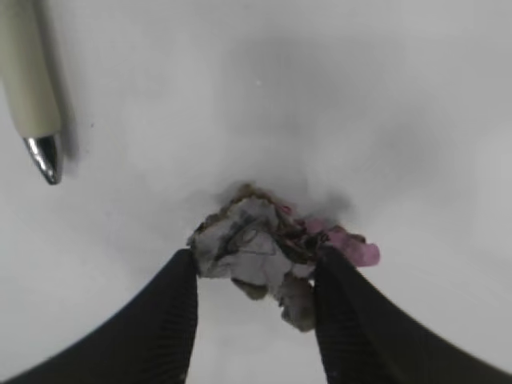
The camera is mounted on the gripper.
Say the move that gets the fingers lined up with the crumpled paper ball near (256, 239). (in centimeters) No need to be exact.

0 cm right, then 1 cm up.

